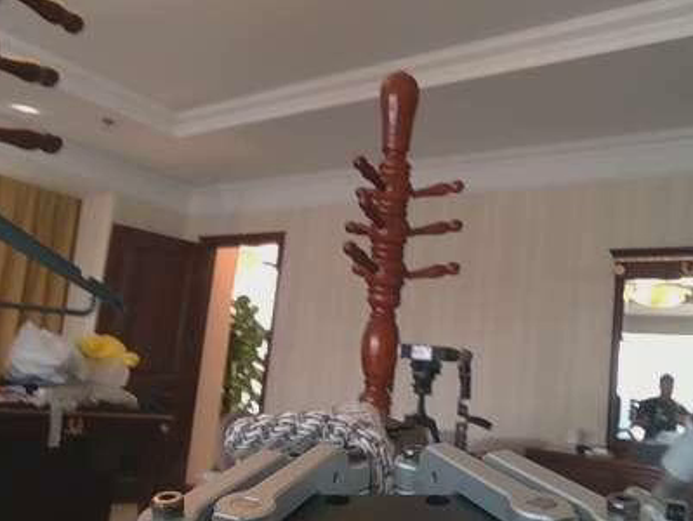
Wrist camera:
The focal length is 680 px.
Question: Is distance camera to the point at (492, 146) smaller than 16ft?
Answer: Yes.

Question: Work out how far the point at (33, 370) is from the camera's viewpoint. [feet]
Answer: 10.8ft.

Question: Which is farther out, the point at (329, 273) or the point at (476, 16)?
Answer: The point at (329, 273).

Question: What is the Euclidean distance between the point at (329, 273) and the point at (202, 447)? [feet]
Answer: 6.4ft.

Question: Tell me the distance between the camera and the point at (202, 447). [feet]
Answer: 18.1ft.

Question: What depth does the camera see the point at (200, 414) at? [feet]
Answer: 18.0ft.

